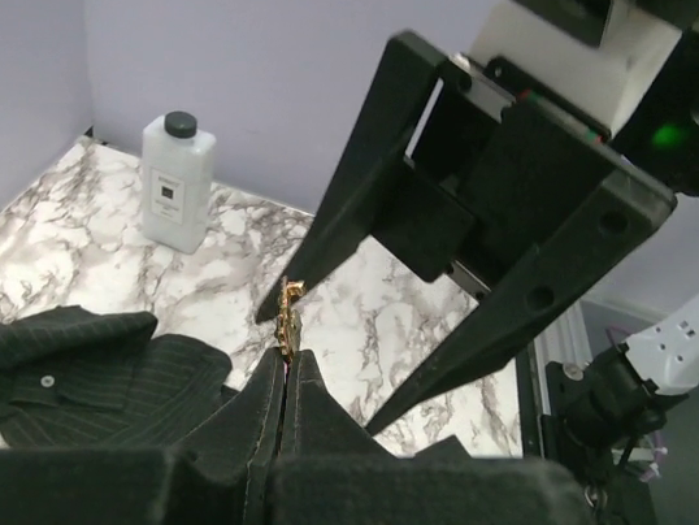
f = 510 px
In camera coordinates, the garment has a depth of 20 inches.
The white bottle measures 3 inches across.
